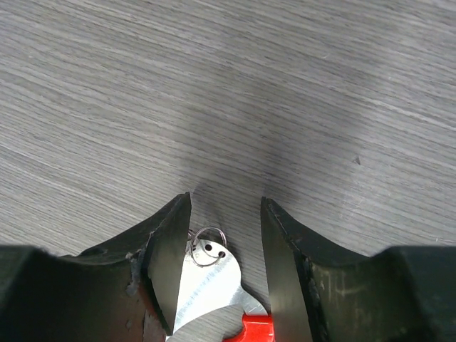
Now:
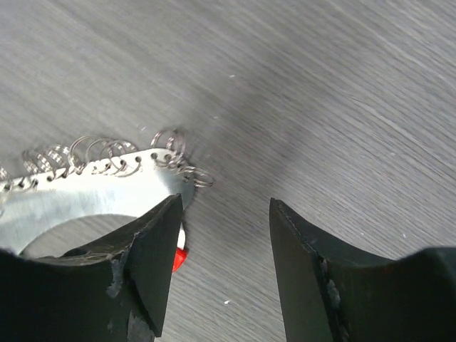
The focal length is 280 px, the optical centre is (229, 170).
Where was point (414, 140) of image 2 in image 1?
out of view
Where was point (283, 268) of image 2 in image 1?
on the gripper
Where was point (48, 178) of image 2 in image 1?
out of view
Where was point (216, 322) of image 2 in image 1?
out of view
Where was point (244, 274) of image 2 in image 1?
out of view
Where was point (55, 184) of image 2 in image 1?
out of view
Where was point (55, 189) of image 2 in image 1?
out of view
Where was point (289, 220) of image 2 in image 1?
on the gripper
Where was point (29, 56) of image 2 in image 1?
hidden
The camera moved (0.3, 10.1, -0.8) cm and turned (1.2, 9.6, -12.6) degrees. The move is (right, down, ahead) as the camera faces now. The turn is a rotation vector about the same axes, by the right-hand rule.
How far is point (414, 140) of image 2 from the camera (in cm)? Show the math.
Same point in image 1: out of view, so can't triangulate
Depth ≈ 16.6 cm
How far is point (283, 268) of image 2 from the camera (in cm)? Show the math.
Same point in image 1: it moves with the camera, so can't triangulate
Depth ≈ 11.1 cm
